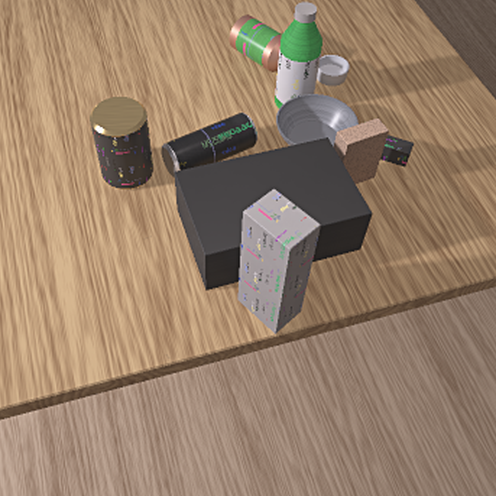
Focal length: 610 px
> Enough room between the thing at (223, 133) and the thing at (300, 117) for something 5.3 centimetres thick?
Nope.
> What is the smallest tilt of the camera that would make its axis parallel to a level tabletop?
54°.
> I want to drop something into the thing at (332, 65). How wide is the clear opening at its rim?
4.9 centimetres.
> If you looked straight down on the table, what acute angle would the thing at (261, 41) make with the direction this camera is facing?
50°.
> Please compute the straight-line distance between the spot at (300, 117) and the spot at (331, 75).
10.5 centimetres.
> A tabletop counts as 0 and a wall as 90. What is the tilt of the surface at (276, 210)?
0°.
